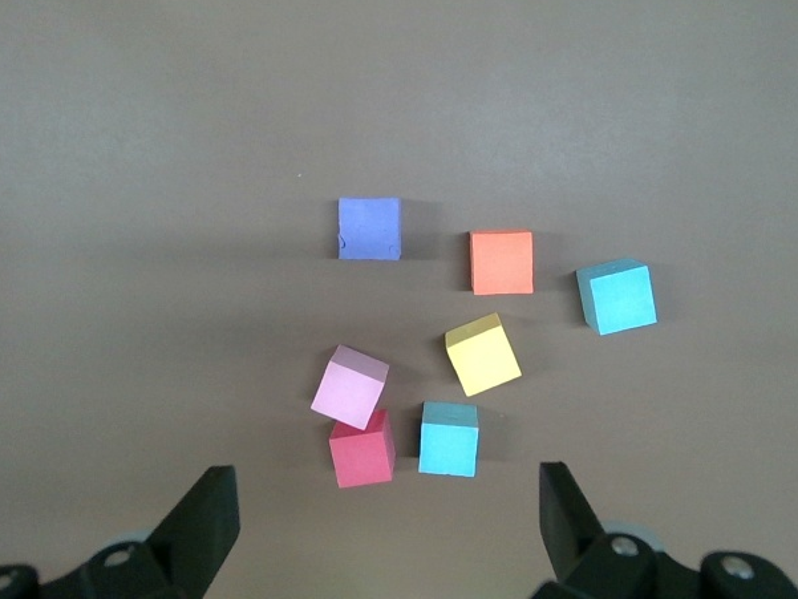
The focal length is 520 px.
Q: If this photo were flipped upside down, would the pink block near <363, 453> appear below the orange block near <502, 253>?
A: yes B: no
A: B
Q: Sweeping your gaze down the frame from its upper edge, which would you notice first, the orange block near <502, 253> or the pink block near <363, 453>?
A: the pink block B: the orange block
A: B
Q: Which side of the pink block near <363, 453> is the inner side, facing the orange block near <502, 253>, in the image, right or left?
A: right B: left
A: A
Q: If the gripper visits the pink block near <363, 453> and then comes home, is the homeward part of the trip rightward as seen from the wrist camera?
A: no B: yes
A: B
